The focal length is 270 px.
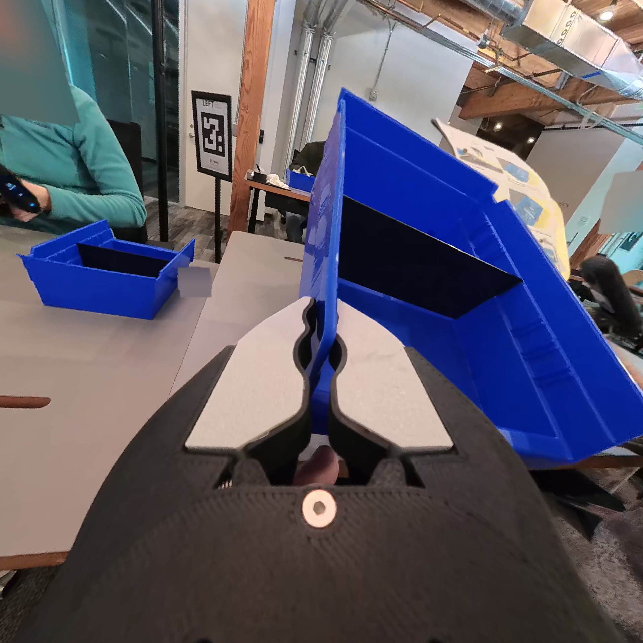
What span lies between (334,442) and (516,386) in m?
0.223

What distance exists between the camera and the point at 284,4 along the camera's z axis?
297.0cm

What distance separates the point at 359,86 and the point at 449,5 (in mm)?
1310

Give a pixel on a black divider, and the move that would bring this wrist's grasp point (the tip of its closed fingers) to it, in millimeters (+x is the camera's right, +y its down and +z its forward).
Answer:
(417,261), offset (85, -43, 94)

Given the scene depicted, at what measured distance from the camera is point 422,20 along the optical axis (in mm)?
3387

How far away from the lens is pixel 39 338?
448mm

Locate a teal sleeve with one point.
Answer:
(86, 167)

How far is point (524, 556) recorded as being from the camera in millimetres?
45

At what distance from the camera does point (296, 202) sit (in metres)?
1.931

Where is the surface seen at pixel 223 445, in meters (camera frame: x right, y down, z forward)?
(-0.023, 0.029, 0.063)

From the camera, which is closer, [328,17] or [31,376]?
[31,376]

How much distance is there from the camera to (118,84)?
3678mm

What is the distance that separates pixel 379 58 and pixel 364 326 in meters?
5.332

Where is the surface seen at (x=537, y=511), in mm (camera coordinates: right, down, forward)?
(42, 37, 52)

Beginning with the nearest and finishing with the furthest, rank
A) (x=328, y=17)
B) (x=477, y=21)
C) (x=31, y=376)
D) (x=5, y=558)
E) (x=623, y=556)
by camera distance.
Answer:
(x=5, y=558) → (x=623, y=556) → (x=31, y=376) → (x=328, y=17) → (x=477, y=21)

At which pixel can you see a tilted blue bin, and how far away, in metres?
(522, 348), 0.234 metres

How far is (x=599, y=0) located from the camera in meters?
3.099

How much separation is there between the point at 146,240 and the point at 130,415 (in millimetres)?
994

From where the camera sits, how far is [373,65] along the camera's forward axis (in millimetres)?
3860

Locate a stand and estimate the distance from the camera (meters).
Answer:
[212, 133], 1.189 meters

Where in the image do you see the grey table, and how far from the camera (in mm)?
(86, 365), 426 mm

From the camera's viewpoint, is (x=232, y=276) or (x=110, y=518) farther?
(x=232, y=276)
